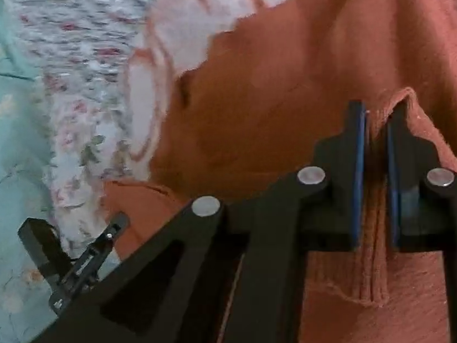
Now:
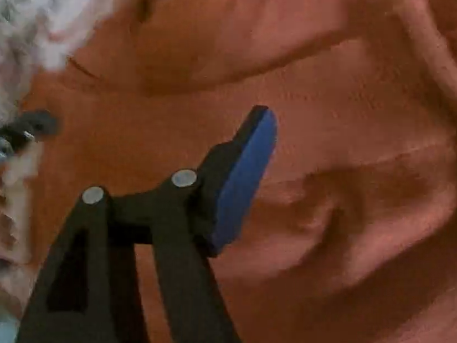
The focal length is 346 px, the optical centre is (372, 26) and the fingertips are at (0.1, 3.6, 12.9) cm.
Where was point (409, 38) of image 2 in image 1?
[339, 27]
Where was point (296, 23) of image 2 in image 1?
[272, 55]
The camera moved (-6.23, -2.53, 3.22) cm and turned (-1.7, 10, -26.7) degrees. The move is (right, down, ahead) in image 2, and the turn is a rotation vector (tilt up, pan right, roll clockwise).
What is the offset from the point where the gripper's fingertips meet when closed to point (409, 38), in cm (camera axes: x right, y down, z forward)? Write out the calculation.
Same point in image 1: (339, 27)
Lens distortion: small
With the camera's turn undone = (339, 27) rotated by (1.7, -10, 26.7) degrees = (284, -13)
Disparity in x = 284 - 409 = -125 px
Pixels from centre = 284 - 372 = -88 px
Depth = (focal length * move right - pixels from centre * move ahead) / disparity = (346 * (-6.23) - (-88) * 3.22) / (-125) = (-2155.58 - (-283.36)) / (-125) = -1872.22 / (-125) = 15.0 cm
Right of the camera = (x - centre x) * depth / focal length = (409 - 372) * 15.0 / 346 = 1.6 cm
Down from the camera = (y - centre y) * depth / focal length = (38 - 26) * 15.0 / 346 = 0.5 cm
Offset = (right, down, depth) - fingertips = (1.6, 0.5, 15.0) - (0.1, 3.6, 12.9) = (1.5, -3.1, 2.1) cm
If I closed now, would that point be between the fingertips? no
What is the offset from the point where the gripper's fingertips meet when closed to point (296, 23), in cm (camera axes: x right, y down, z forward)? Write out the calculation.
Same point in image 1: (272, 55)
Lens distortion: small
With the camera's turn undone = (272, 55) rotated by (1.7, -10, 26.7) degrees = (204, -19)
Disparity in x = 204 - 296 = -92 px
Pixels from centre = 204 - 372 = -168 px
Depth = (focal length * move right - pixels from centre * move ahead) / disparity = (346 * (-6.23) - (-168) * 3.22) / (-92) = (-2155.58 - (-540.96)) / (-92) = -1614.62 / (-92) = 17.6 cm
Right of the camera = (x - centre x) * depth / focal length = (296 - 372) * 17.6 / 346 = -3.9 cm
Down from the camera = (y - centre y) * depth / focal length = (23 - 26) * 17.6 / 346 = -0.2 cm
Offset = (right, down, depth) - fingertips = (-3.9, -0.2, 17.6) - (0.1, 3.6, 12.9) = (-4.0, -3.8, 4.7) cm
If I closed now, would that point be between the fingertips? no
